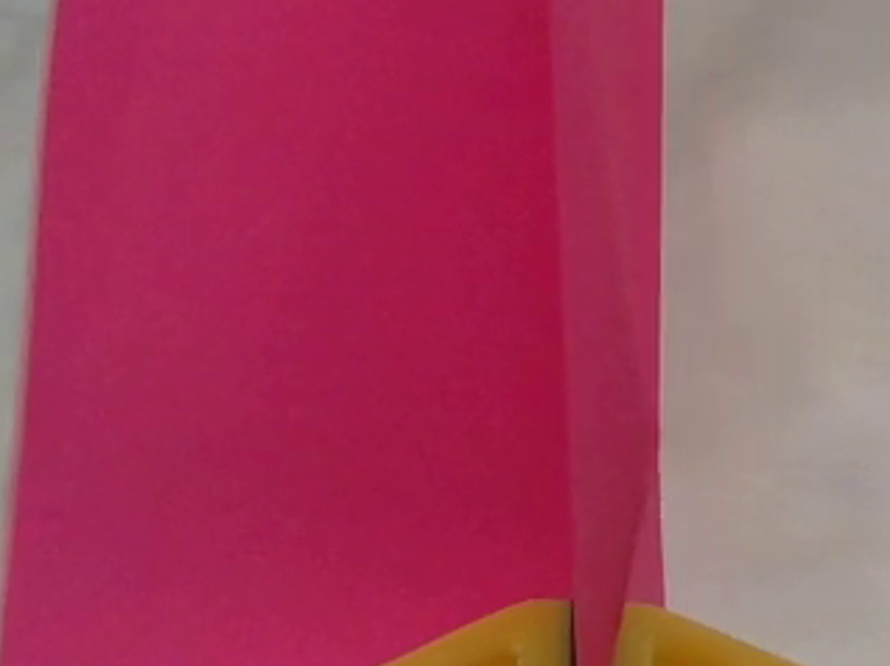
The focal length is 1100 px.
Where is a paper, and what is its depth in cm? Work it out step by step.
Pixel: (337, 373)
Opposite edges: (40, 226), (655, 288)
Apparent size = sqrt((655 - 40)^2 + (288 - 226)^2) = 618 px
True size ≈ 15.9 cm
Depth = focal length * true size / apparent size = 1100 * 15.9 / 618 = 28.3 cm
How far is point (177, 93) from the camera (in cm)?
27.9
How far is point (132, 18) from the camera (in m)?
0.283
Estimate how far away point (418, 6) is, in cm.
27.1
